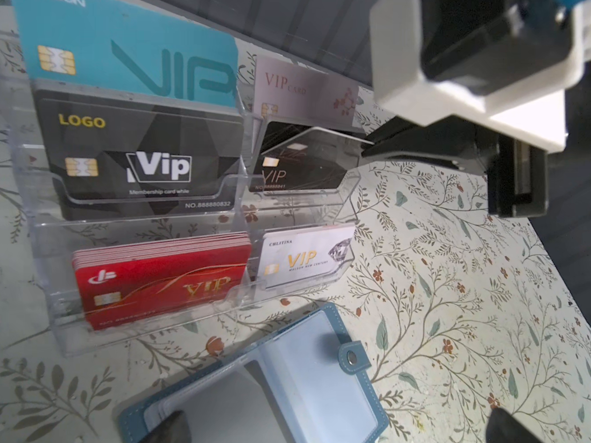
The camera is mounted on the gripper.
Which side edge, right or left, could the black credit card seen at (138, 159) reach only after the longer sideways trip? -> right
Taking x to grow rightward, would the offset dx = x_object - x_centre for the black credit card seen at (138, 159) be negative or positive? -> negative
Which edge of the photo, right or left, is the floral table cover seen at (453, 298) nearer to? -> right
